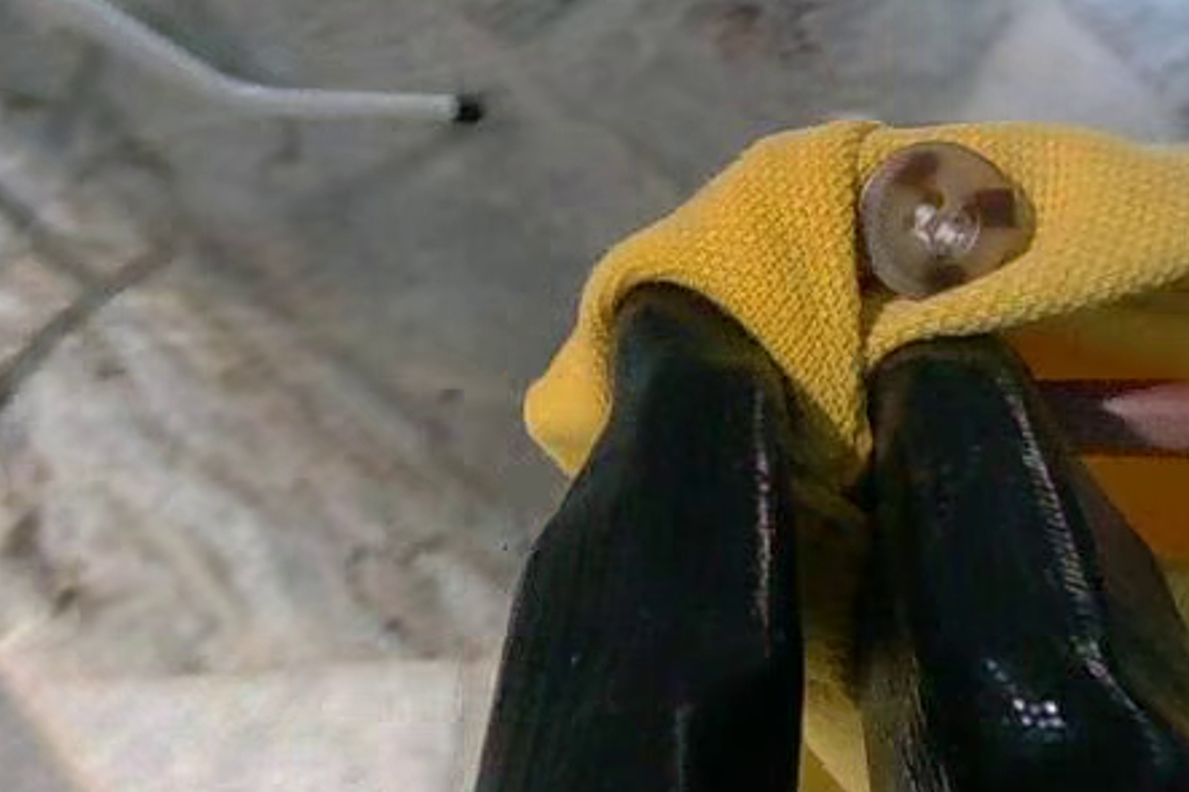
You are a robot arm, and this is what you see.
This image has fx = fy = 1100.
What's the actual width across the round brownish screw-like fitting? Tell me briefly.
Approximately 1.2 cm.
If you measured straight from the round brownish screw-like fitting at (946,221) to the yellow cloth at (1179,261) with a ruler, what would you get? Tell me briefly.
Best guess: 1.8 cm.
